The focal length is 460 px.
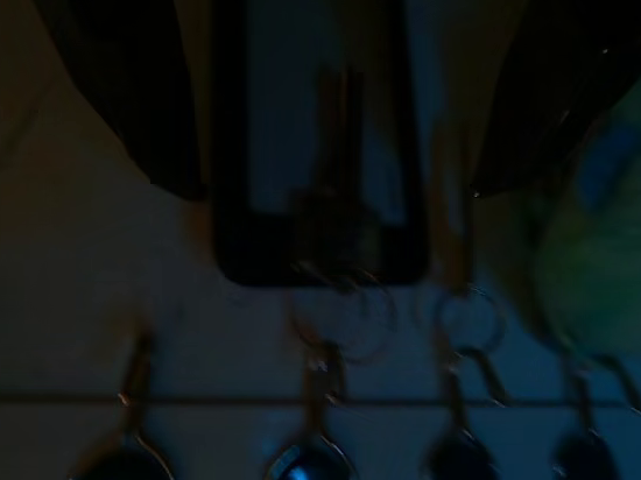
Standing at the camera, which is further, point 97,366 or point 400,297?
point 400,297

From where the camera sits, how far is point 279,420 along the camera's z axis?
0.107 m

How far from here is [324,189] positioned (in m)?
0.122

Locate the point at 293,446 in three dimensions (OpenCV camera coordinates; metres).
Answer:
(-0.006, 0.048, 0.106)

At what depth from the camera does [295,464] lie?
0.105m

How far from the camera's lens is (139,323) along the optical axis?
0.335ft

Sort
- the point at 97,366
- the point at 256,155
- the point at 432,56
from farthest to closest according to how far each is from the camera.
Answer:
1. the point at 432,56
2. the point at 256,155
3. the point at 97,366

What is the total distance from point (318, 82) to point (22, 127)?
0.075 meters

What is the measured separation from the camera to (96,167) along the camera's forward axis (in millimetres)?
106

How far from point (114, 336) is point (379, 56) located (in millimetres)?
105

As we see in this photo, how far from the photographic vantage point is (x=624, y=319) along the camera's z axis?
0.350ft

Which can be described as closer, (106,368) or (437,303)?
(106,368)

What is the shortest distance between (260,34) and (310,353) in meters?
0.086

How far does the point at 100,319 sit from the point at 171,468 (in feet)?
0.118

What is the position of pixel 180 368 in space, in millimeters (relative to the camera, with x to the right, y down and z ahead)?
(-32, 29, 103)

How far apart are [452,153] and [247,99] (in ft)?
0.202

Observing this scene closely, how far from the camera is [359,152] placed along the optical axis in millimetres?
128

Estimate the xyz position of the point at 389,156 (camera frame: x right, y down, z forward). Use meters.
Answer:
(0.019, -0.023, 0.131)

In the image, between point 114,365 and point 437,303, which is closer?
point 114,365

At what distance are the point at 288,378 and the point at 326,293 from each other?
0.023 metres

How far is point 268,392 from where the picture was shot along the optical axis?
108 millimetres

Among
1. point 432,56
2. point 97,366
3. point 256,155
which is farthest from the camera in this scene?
point 432,56

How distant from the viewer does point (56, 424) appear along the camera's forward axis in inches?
3.65
